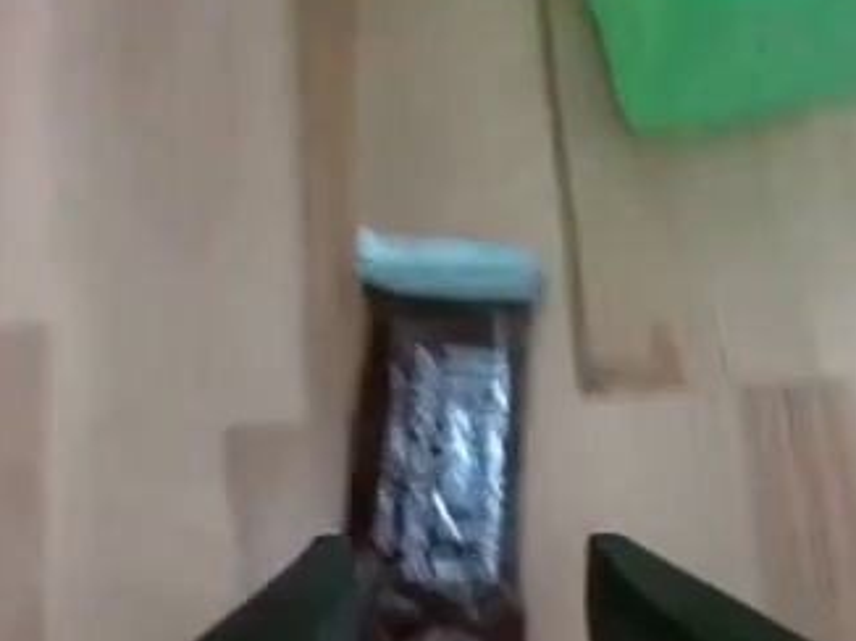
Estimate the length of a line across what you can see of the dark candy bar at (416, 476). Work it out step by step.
Physical span ≈ 2.7 cm
Edge pixels: (350, 474), (521, 480)
Span in pixels = √((521 - 350)² + (480 - 474)²) = 171 px
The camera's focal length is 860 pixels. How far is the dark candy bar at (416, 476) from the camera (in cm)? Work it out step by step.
Distance from the camera = focal length · physical span / span in pixels = 860 · 2.7 / 171 = 13.6 cm
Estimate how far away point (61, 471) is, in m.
0.139
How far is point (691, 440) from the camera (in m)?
0.135
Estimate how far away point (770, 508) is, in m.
0.133
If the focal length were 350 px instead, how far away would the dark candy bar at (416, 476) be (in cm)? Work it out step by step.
Distance from the camera = focal length · physical span / span in pixels = 350 · 2.7 / 171 = 5.5 cm
